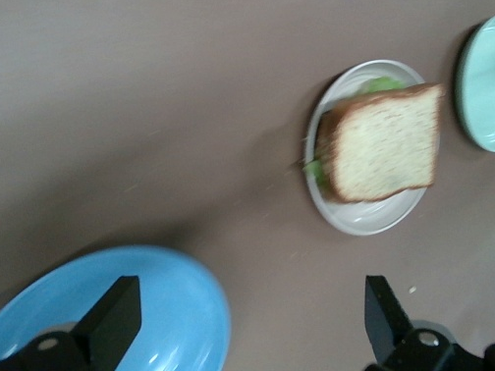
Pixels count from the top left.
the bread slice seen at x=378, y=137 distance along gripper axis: 21.9 cm
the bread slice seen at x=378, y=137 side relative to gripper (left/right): right
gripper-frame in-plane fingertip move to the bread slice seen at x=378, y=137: right 11.0 cm and up 4.5 cm
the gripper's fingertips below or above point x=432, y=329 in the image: above
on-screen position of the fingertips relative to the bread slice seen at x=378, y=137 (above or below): below
